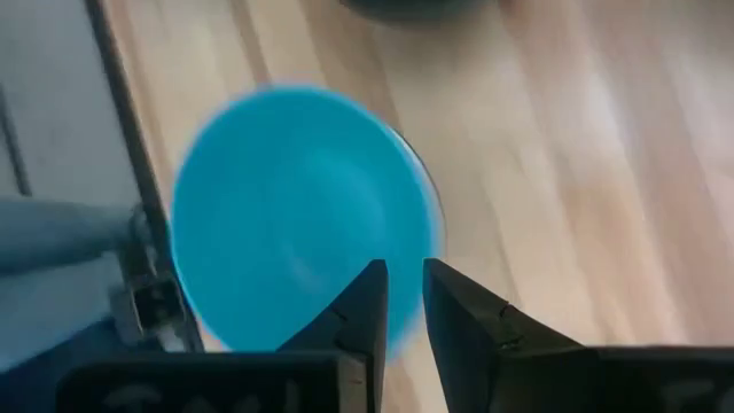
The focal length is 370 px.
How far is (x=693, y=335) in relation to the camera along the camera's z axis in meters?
0.233

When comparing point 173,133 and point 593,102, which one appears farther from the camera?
point 173,133

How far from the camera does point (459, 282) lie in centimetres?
8.8

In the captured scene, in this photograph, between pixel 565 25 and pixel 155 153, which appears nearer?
pixel 565 25

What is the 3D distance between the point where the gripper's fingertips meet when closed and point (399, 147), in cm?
7.9

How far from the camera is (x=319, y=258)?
23.7 cm

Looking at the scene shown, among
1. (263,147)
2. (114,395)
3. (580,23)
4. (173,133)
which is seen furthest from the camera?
(173,133)

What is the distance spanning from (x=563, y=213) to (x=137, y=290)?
32.3 centimetres

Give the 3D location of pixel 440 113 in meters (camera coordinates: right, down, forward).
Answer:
(0.052, -0.068, 0.267)

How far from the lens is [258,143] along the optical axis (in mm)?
208

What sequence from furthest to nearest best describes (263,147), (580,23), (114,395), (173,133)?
(173,133) > (580,23) > (263,147) > (114,395)

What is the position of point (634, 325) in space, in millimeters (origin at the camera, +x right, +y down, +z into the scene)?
(175, 77, 241)

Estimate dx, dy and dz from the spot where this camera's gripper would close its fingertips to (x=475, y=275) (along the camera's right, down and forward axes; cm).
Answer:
(6.7, 3.0, 15.8)

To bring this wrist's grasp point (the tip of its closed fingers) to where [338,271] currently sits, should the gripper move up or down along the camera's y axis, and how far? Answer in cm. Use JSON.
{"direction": "down", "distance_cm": 2.1}

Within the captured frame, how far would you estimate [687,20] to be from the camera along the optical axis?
223mm

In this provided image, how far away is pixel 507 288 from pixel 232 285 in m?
0.184

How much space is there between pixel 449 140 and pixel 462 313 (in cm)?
20.9

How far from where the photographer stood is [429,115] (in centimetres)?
26.9

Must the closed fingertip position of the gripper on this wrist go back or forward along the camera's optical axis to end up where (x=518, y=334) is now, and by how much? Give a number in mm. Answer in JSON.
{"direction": "back", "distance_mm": 46}

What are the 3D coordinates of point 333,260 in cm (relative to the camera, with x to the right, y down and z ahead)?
(-2.2, 3.3, 23.5)

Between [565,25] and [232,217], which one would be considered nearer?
[232,217]

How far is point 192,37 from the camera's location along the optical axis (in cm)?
32.0

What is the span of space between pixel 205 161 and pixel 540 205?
213 millimetres

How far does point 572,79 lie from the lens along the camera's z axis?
0.242m

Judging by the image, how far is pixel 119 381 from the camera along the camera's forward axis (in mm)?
34

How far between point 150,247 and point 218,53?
180mm

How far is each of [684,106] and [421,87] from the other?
163mm
